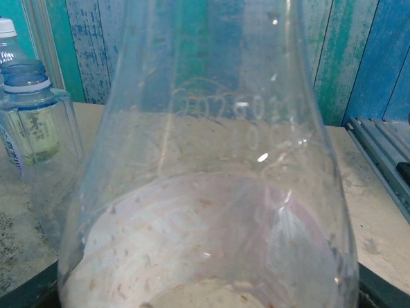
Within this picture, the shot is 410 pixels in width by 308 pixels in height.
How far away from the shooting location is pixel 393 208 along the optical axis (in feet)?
1.14

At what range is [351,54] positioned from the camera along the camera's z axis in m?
0.55

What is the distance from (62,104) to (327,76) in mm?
541

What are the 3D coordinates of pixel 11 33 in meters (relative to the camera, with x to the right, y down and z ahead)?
(-0.219, -0.137, 0.301)

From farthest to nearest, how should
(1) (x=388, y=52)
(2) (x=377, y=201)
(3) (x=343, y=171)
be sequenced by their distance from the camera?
(1) (x=388, y=52)
(3) (x=343, y=171)
(2) (x=377, y=201)

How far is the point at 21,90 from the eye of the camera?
196 mm

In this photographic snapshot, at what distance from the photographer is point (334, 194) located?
0.36m

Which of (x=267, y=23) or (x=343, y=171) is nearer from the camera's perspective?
(x=343, y=171)

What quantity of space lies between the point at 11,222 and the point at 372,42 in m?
0.67

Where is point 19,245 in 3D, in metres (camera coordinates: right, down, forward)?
(-0.194, 0.095, 0.278)

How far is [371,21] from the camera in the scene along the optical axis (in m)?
0.51

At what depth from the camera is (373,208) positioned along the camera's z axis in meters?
0.35

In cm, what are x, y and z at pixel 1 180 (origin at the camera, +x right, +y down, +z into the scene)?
(-28.4, 3.7, 37.1)

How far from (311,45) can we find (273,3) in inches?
4.66

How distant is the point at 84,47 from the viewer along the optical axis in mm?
645

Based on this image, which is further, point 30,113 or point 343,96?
point 343,96

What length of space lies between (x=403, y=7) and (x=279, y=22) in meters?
0.22

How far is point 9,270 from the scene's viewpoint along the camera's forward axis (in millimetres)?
252

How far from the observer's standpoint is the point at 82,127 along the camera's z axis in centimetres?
52.6

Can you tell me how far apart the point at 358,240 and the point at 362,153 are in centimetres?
22.6

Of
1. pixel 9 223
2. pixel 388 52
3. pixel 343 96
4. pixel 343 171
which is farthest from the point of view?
pixel 343 96

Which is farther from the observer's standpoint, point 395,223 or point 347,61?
point 347,61

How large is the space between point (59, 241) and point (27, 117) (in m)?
0.14
